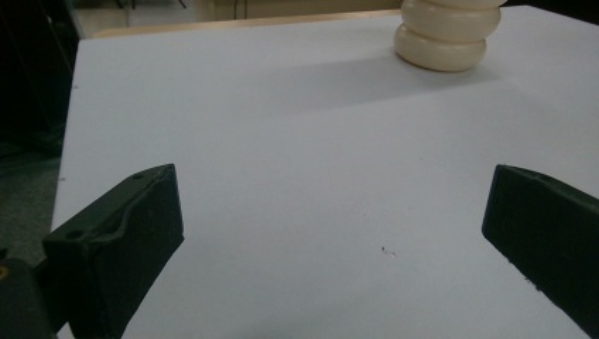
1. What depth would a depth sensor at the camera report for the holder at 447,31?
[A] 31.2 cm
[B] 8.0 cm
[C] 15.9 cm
A
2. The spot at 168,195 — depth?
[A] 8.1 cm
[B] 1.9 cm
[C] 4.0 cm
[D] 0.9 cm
A
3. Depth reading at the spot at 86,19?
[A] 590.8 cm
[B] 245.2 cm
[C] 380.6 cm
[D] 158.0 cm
B
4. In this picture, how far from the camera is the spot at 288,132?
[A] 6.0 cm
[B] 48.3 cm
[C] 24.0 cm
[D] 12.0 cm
C
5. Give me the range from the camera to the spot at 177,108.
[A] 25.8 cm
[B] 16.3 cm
A
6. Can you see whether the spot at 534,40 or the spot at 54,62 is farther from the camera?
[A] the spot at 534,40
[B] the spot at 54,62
B
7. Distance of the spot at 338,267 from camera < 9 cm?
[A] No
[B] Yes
A
